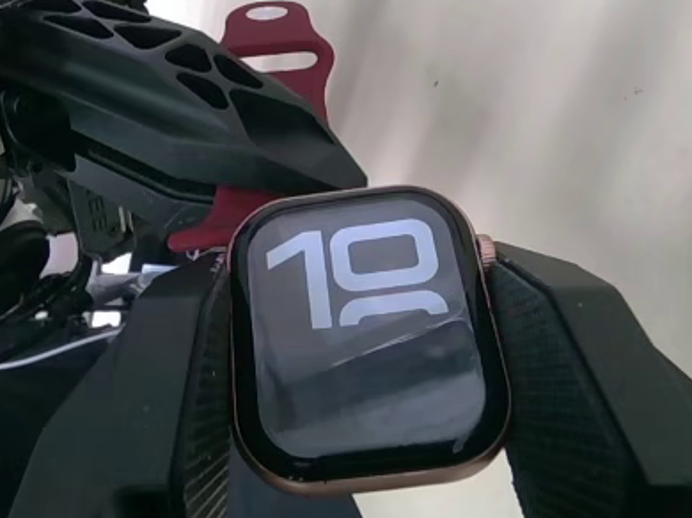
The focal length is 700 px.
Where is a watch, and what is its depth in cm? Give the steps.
Position in the image: (366, 337)
Opposite edges: (350, 192), (380, 489)
Apparent size = √((380 − 350)² + (489 − 192)²) = 299 px
Actual size ≈ 3.8 cm
Distance from the camera = focal length × actual size / apparent size = 700 × 3.8 / 299 = 8.9 cm
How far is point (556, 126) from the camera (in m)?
0.154
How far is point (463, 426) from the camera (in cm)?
8.2
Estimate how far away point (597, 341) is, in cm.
6.9
